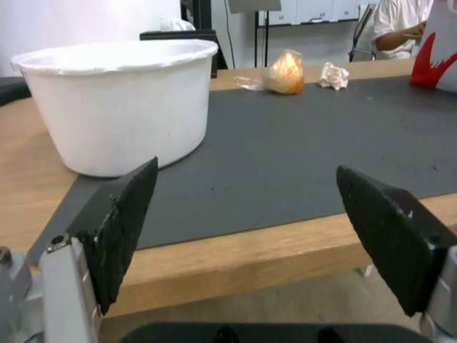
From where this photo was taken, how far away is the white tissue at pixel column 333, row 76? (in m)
about 0.514 m

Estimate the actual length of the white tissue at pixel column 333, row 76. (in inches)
about 2.5 in

